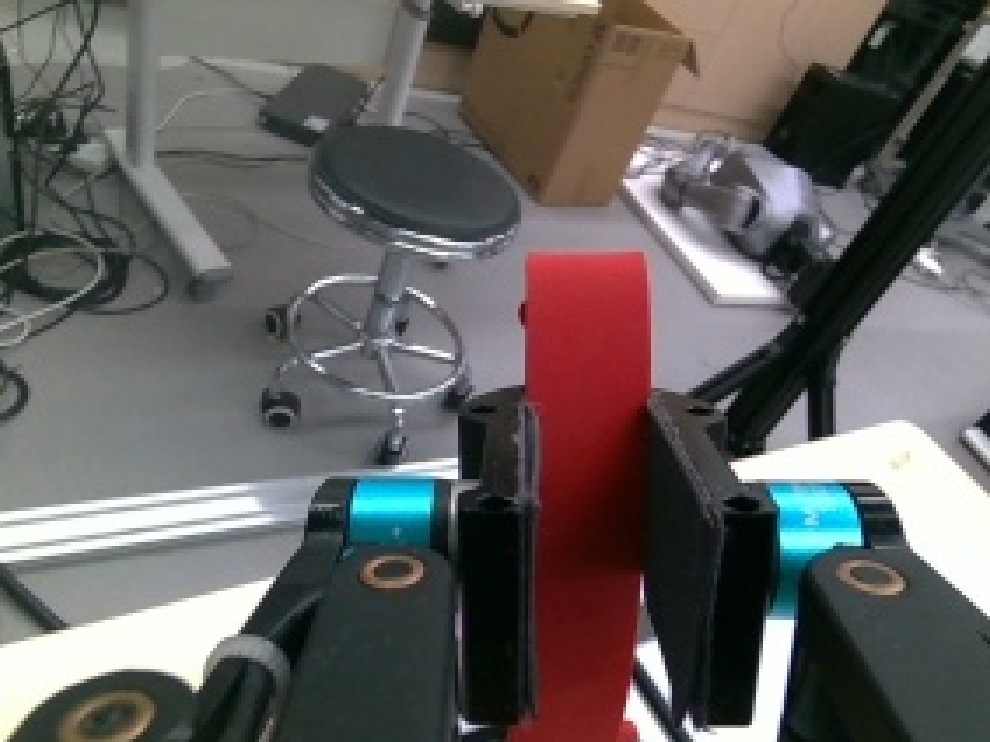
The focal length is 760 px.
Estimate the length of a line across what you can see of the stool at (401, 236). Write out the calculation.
True size: about 46.6 cm
Edge pixels: (356, 393), (431, 135)
Size in the image = sqrt((431 - 356)^2 + (393 - 135)^2) = 269 px
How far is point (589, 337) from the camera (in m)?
0.103
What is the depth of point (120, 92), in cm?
174.4
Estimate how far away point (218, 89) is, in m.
2.027
